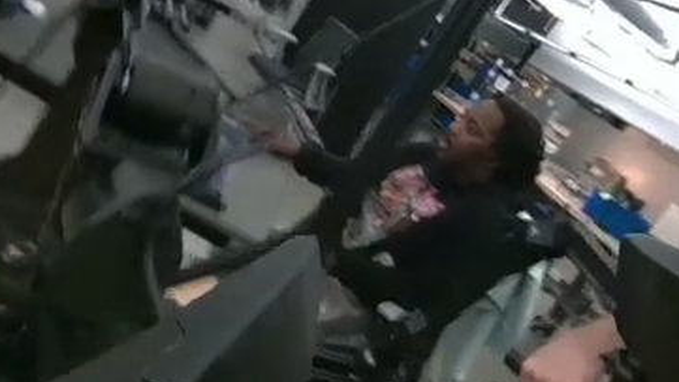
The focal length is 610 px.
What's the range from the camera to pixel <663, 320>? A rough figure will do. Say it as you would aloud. Nine centimetres
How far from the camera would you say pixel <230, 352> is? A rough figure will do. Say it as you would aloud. Seven centimetres
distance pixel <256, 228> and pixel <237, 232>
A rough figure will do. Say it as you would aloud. Five centimetres
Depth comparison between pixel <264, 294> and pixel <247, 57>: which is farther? Pixel <247, 57>
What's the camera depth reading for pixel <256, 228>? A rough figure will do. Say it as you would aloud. One hundred seventeen centimetres
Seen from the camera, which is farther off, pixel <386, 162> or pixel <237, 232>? Pixel <237, 232>
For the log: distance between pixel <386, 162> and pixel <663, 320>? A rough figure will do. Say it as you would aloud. Seventy-five centimetres
